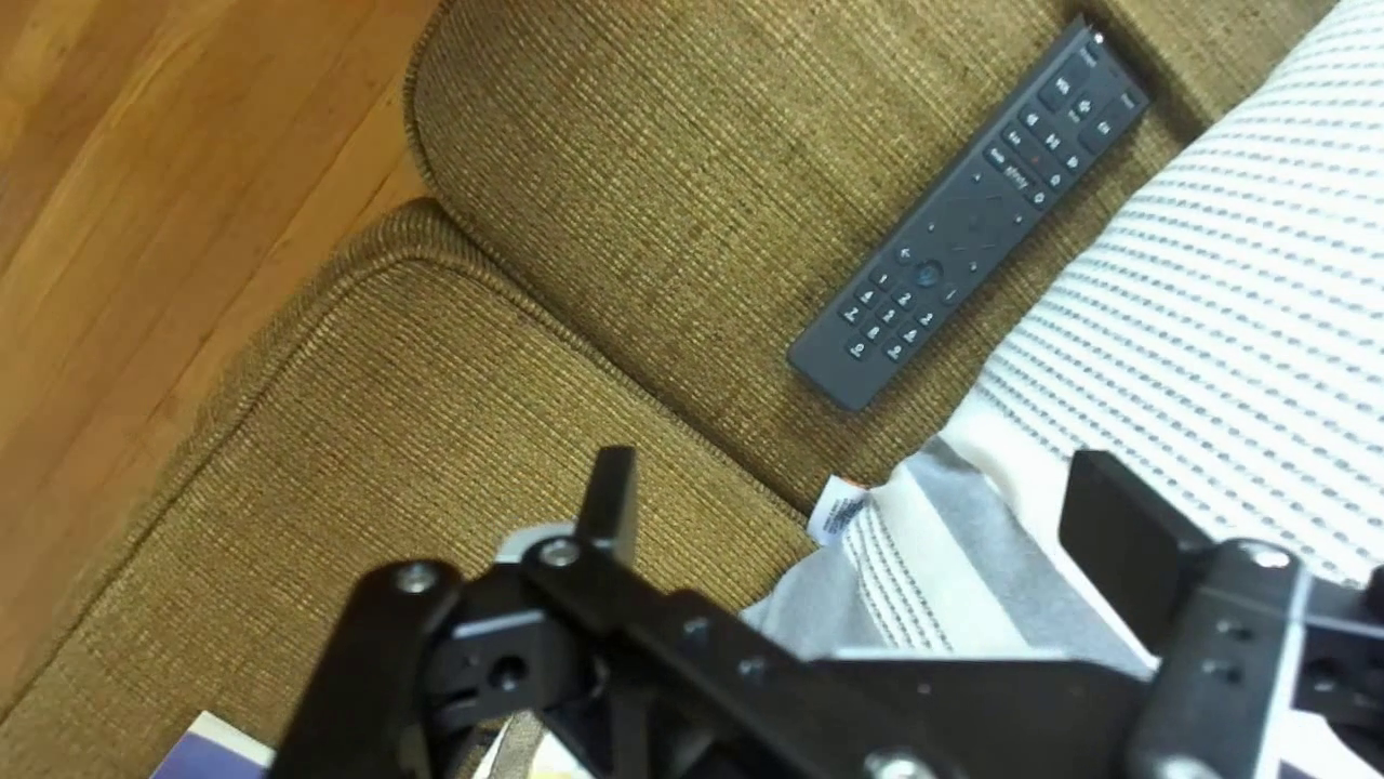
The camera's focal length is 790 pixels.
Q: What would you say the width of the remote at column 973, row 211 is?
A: 43 mm
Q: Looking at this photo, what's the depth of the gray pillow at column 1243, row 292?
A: 251 mm
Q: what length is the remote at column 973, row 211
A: 176 mm
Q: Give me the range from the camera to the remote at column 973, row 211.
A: 324 mm
